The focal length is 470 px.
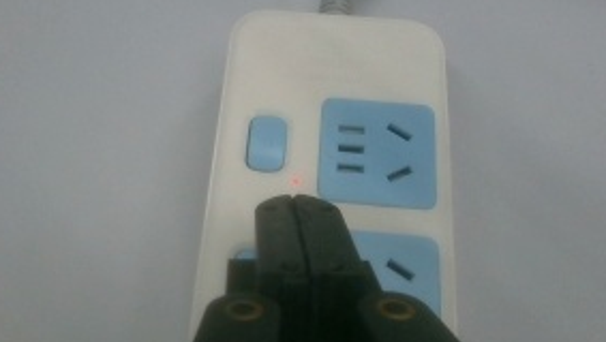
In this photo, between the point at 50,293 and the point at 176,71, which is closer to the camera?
the point at 50,293

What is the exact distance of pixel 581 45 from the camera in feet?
0.673

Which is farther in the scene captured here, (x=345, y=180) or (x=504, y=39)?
(x=504, y=39)

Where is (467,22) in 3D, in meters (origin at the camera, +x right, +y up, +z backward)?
(0.067, 0.061, -0.204)

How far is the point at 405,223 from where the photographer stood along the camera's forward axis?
135mm

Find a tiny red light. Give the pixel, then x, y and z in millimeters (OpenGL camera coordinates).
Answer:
(296, 180), at (-2, -3, -138)

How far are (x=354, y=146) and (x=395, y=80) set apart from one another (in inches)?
1.09

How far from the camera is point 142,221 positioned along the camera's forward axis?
15.5 cm

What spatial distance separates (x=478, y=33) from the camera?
0.202 metres

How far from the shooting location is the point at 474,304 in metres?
0.157

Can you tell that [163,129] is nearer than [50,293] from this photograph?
No

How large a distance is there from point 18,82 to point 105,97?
0.116 feet

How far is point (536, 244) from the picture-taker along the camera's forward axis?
6.63 inches

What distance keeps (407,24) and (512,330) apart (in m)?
0.107

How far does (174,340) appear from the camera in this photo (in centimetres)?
14.1

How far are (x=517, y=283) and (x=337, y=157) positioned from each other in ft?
0.254

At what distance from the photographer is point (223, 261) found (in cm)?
12.6

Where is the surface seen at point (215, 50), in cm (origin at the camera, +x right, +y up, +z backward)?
(-3.5, 4.8, -18.6)

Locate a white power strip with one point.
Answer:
(330, 75)
